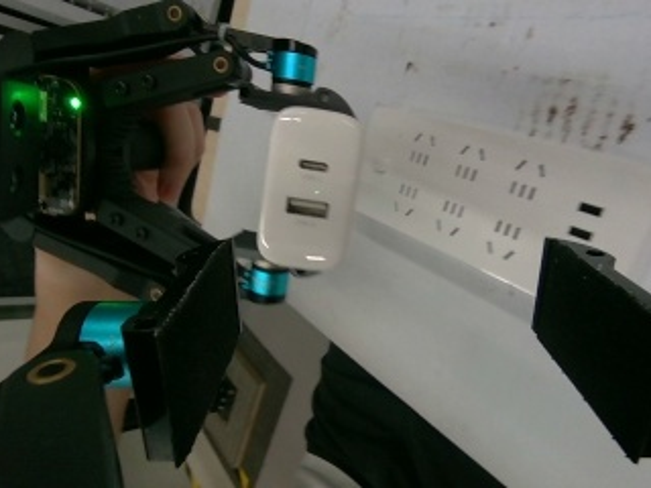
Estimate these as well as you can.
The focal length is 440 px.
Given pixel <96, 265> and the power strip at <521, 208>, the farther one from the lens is the power strip at <521, 208>.
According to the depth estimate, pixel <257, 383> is 156 centimeters from the camera.
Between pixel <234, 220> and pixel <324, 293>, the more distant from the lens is pixel <234, 220>.
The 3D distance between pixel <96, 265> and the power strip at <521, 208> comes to 23 centimeters.
